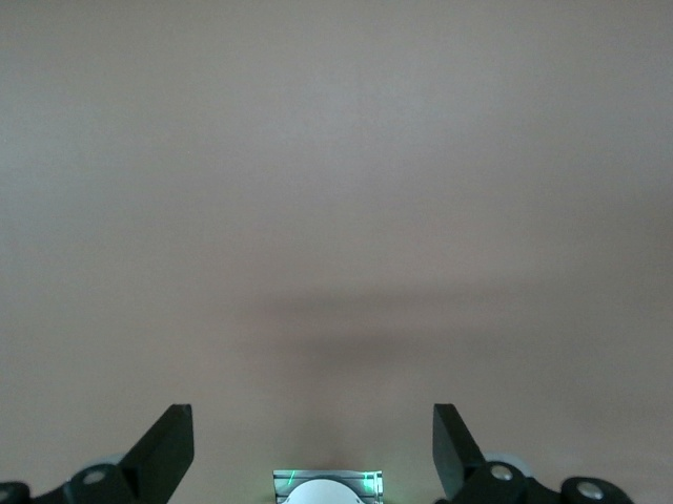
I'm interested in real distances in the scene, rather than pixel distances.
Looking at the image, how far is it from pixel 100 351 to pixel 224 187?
370 mm

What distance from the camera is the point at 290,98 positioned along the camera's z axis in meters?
0.61

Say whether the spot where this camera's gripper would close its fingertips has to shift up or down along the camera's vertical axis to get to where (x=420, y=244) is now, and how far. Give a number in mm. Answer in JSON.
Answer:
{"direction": "up", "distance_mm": 82}

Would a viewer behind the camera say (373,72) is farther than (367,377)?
No

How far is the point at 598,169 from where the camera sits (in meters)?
0.59

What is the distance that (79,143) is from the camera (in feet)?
2.13

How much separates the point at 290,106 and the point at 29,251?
1.670 feet

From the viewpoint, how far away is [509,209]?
61.1 cm

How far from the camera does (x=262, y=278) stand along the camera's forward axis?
66.2 cm

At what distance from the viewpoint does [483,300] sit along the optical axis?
0.64 meters

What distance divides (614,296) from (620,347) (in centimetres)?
8.3

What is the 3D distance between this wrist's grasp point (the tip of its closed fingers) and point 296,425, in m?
0.59

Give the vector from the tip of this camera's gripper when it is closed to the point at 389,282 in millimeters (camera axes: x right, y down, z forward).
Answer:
(89, -21, 481)

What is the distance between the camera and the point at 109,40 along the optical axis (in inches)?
24.31

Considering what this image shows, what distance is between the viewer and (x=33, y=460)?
758 mm

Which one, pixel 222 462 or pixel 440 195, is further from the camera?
pixel 222 462

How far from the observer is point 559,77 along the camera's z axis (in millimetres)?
575

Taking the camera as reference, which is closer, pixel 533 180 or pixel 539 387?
pixel 533 180

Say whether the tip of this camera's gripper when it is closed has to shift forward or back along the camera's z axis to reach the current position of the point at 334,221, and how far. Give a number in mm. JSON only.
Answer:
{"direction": "forward", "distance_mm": 472}

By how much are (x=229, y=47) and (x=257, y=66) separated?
0.05m

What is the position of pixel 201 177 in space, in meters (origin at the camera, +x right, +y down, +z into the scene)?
(-0.219, -0.124, 0.642)

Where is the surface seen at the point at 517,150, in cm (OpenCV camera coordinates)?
(26.2, -15.6, 59.6)

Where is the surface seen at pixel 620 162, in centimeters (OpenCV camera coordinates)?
(40.9, -13.7, 58.7)

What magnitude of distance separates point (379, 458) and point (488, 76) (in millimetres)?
637

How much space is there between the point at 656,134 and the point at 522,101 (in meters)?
0.20
